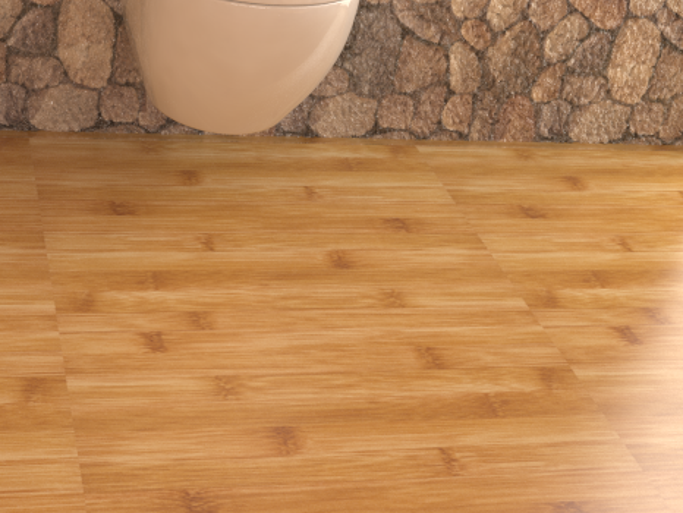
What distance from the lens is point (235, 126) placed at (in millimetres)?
2321

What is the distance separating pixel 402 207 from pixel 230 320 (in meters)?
0.58

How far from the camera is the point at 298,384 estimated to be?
2.01 m

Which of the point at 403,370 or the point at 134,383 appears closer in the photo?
the point at 134,383

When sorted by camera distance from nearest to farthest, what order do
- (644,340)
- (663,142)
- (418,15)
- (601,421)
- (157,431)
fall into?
1. (157,431)
2. (601,421)
3. (644,340)
4. (418,15)
5. (663,142)

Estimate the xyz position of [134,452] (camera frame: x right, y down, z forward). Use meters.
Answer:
(-0.29, 0.28, 1.81)

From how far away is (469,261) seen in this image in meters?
2.45

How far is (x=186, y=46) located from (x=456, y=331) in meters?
0.66

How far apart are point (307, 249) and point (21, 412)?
0.72 metres

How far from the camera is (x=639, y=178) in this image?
2.90m

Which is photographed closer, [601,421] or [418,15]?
[601,421]

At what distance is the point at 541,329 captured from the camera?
2.28m

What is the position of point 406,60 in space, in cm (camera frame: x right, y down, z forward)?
(13, -41, 276)

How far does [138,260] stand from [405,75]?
0.80m

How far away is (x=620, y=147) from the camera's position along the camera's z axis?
3.02m

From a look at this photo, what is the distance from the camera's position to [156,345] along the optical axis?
6.71ft

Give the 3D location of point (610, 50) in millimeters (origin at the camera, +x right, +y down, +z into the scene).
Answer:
(573, -439, 2878)

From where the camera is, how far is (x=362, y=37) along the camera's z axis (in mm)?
2701

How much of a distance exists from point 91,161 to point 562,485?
1.17 meters

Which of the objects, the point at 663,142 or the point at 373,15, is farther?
the point at 663,142

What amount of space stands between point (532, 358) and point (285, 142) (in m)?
0.84

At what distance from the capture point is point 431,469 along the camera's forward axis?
188 cm

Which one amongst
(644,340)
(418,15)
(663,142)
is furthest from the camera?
(663,142)
